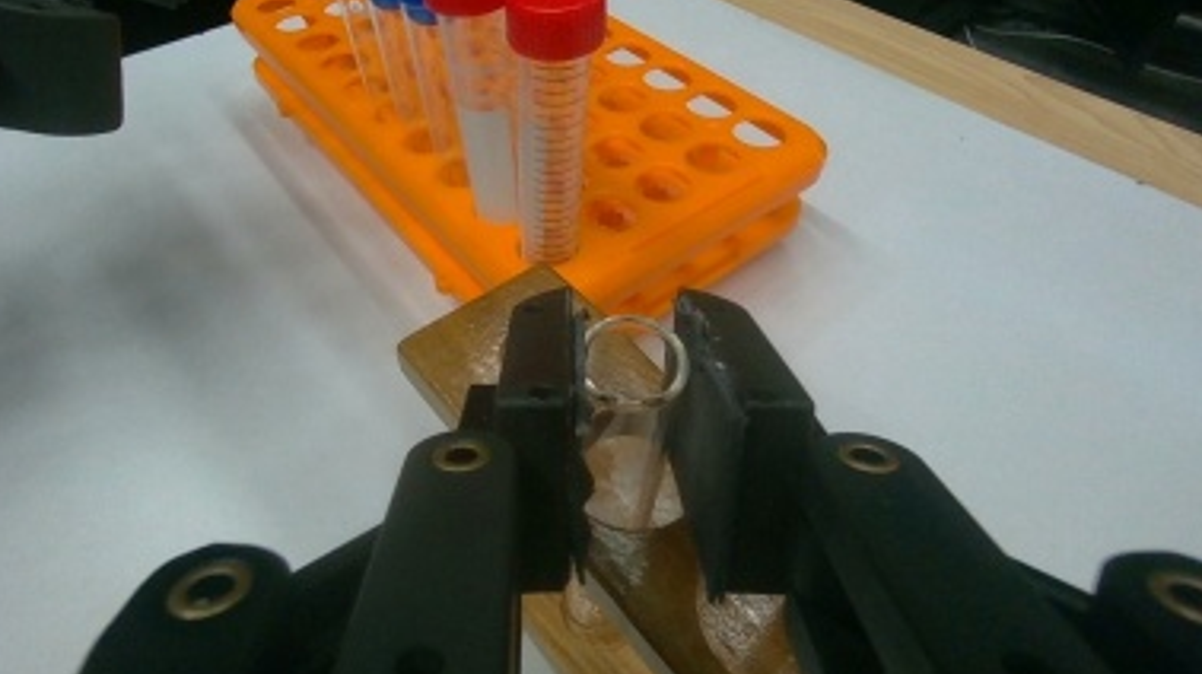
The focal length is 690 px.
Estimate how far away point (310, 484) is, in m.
0.202
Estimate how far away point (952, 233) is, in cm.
26.7
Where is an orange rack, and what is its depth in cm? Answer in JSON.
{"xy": [704, 163], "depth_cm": 23.2}
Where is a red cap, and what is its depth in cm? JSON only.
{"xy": [554, 1], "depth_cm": 13.7}
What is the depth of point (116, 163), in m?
0.306
